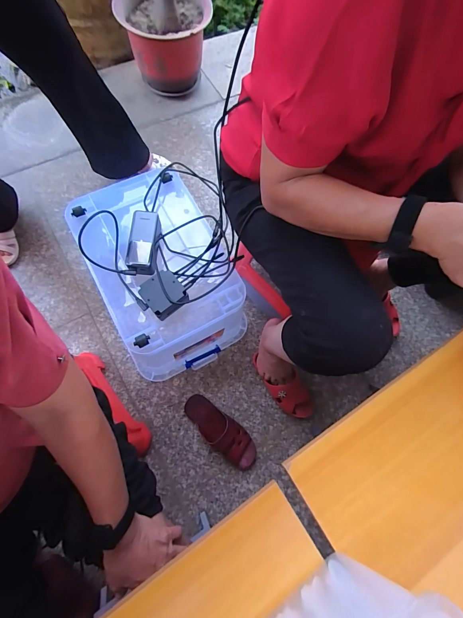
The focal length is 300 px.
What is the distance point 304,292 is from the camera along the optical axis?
429mm

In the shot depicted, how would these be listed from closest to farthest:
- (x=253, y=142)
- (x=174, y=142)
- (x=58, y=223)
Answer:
(x=253, y=142) < (x=58, y=223) < (x=174, y=142)

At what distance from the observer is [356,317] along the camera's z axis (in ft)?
1.31

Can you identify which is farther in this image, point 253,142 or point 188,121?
point 188,121

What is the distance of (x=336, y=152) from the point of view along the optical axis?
13.57 inches

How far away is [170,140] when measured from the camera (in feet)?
3.40

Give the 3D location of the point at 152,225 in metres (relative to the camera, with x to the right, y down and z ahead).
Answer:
(-0.167, -0.177, 0.630)

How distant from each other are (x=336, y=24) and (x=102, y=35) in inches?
42.77

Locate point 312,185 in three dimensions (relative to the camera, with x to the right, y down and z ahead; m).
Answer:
(0.100, -0.151, 0.367)

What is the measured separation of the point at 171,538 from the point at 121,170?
2.809ft

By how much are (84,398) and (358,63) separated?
42.3 centimetres

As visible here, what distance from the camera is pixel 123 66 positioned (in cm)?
105.1

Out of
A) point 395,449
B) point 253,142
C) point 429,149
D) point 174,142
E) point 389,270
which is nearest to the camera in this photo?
point 395,449

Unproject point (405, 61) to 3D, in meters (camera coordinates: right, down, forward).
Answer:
(0.167, -0.238, 0.287)

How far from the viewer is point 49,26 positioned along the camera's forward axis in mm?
499

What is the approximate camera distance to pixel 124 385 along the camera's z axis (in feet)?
2.66

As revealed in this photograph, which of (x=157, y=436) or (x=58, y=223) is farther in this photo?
(x=58, y=223)

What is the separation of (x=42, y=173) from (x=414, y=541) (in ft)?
4.02

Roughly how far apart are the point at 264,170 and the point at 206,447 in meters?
0.69

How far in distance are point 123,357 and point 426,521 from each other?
725 mm

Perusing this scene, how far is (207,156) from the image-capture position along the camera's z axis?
102.2 centimetres

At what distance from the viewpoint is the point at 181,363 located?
0.83 meters
